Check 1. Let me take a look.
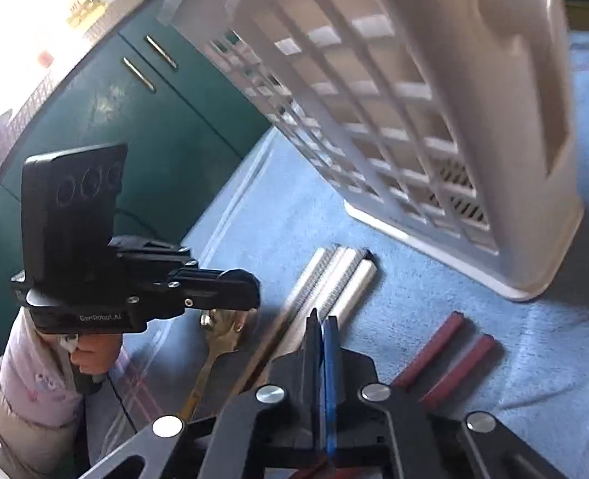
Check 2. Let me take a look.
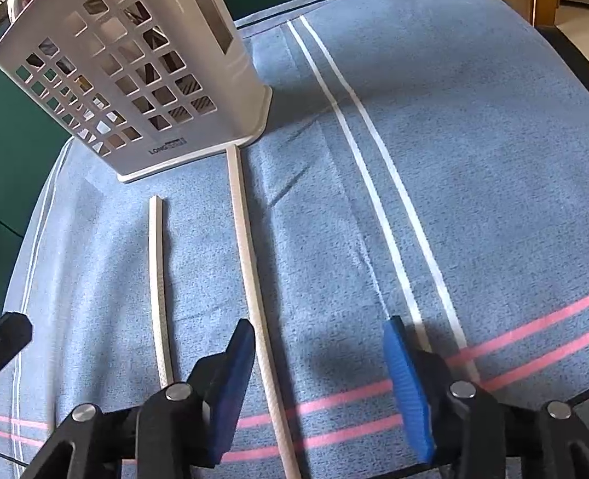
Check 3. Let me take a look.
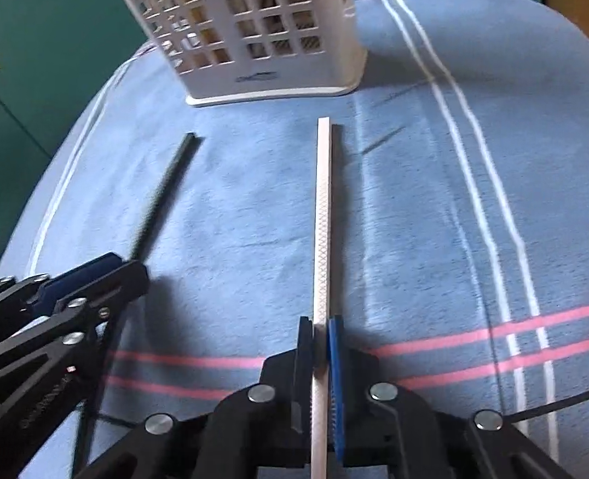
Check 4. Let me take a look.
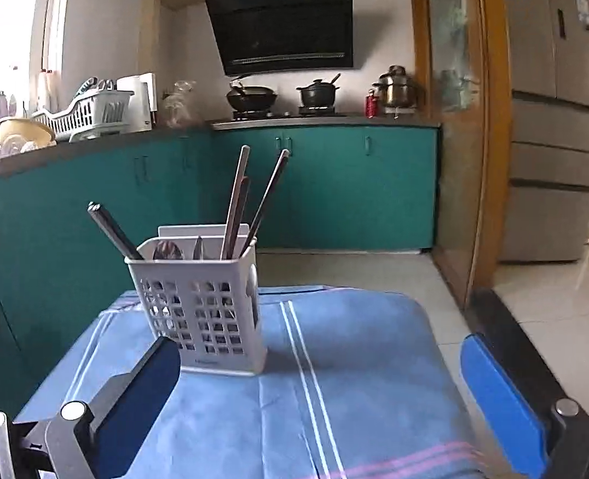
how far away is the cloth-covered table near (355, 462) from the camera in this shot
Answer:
about 25.5 cm
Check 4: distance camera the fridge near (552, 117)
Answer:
about 133.8 cm
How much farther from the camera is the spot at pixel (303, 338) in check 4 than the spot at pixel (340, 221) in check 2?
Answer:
28.9 cm
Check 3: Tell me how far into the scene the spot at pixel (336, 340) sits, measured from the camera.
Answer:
about 10.4 cm
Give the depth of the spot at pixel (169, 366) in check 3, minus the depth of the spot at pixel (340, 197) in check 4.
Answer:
-170.6 cm
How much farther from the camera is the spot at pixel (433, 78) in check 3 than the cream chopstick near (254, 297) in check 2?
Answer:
3.6 cm
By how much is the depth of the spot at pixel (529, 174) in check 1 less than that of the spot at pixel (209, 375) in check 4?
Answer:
31.1 cm
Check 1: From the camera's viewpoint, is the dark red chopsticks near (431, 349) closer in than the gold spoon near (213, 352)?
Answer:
yes
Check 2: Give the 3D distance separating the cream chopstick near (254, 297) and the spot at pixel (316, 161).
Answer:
about 8.0 cm
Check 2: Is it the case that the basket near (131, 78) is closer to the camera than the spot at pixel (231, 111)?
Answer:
yes
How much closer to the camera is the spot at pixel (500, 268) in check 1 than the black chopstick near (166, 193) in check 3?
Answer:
9.3 cm
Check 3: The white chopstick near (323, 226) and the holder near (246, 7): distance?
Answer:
about 13.2 cm
